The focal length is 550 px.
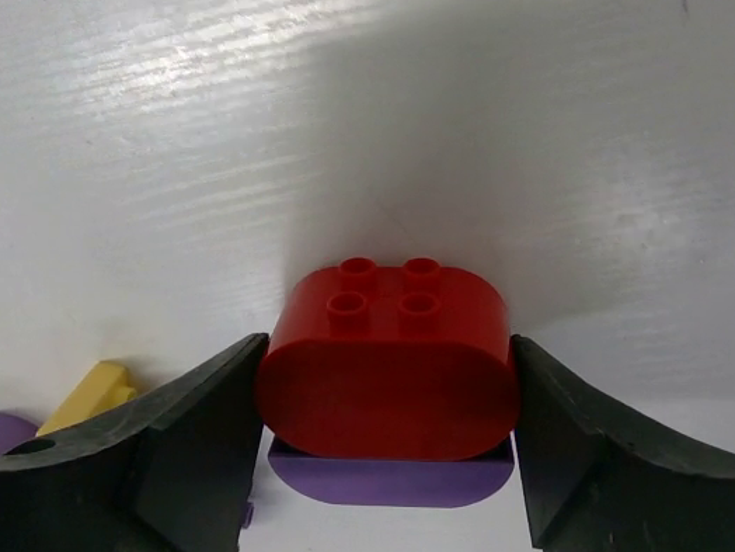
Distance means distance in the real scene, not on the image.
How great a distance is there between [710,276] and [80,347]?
184 millimetres

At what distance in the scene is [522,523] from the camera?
0.19 metres

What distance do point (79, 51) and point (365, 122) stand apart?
6.7 centimetres

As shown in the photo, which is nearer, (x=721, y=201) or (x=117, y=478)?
(x=117, y=478)

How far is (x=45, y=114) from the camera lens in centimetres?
13.9

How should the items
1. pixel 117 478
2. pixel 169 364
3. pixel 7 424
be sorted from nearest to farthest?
1. pixel 117 478
2. pixel 169 364
3. pixel 7 424

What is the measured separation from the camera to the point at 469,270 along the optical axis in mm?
144

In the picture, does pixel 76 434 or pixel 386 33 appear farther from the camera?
pixel 386 33

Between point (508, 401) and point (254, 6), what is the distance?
102 mm

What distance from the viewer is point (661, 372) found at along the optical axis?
15.2 centimetres

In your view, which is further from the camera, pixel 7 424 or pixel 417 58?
pixel 7 424

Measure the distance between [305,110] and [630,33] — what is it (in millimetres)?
73

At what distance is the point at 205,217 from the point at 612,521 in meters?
0.12

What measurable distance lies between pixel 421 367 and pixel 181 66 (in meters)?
0.09

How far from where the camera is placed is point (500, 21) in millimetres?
113

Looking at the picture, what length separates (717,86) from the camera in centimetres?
11.3

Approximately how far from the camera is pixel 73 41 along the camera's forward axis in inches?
5.08

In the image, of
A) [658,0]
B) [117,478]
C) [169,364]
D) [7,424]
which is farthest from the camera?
[7,424]

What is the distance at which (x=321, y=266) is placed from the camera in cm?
15.0

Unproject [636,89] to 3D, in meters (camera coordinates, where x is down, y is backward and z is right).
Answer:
(-0.041, -0.116, 0.059)

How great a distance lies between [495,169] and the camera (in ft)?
0.42

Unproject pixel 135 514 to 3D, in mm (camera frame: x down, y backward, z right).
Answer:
(33, -77, -32)

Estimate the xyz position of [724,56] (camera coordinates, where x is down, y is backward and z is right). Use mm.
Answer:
(-46, -110, 75)
